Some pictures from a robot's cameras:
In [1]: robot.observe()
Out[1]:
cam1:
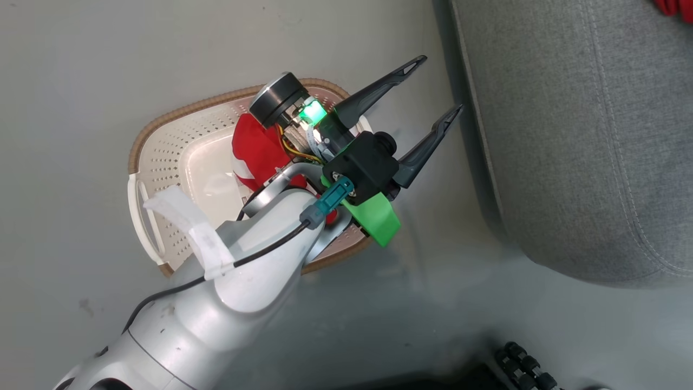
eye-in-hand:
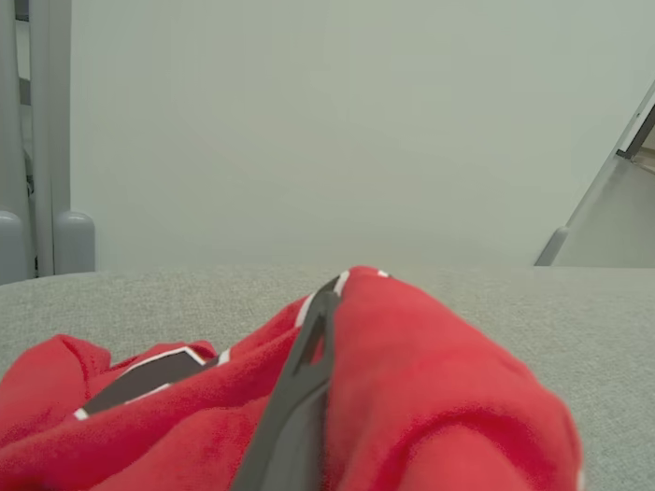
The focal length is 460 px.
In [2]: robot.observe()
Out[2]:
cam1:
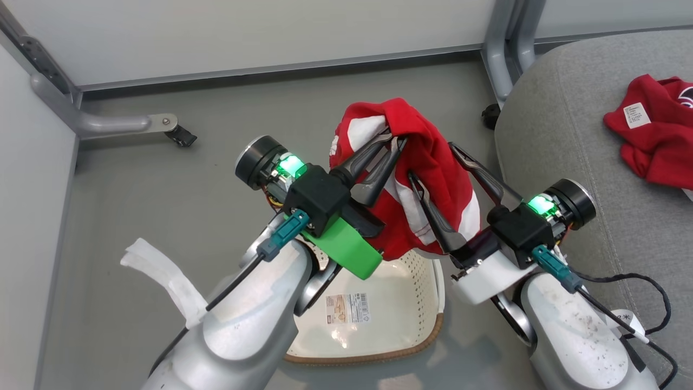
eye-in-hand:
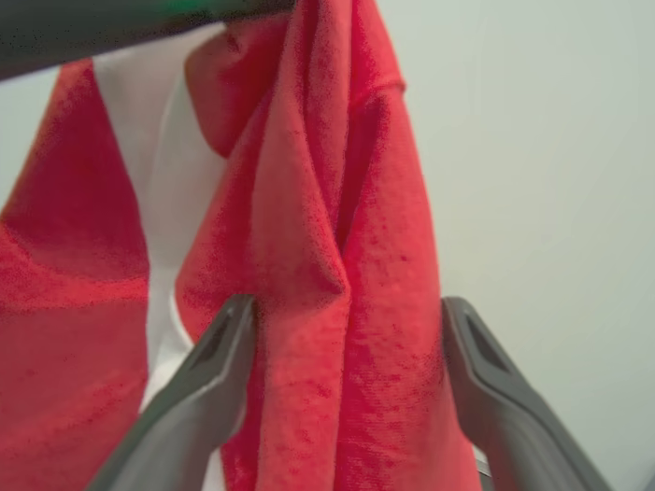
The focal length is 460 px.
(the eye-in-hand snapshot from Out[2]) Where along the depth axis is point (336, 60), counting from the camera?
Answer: Estimated at 4 in.
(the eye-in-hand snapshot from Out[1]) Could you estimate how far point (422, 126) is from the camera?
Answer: It's 26 in away.
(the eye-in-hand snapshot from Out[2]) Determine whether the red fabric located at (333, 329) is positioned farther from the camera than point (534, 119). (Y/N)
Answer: N
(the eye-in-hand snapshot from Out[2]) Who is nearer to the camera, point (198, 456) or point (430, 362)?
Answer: The nearer one is point (198, 456).
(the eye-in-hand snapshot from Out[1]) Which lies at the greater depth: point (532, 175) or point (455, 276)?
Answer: The more distant is point (532, 175).
